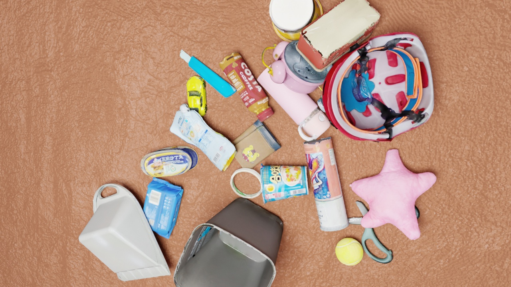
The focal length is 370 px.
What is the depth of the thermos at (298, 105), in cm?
85.6
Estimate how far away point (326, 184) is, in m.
0.837
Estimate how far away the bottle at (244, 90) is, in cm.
88.6
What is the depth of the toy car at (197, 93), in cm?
93.5
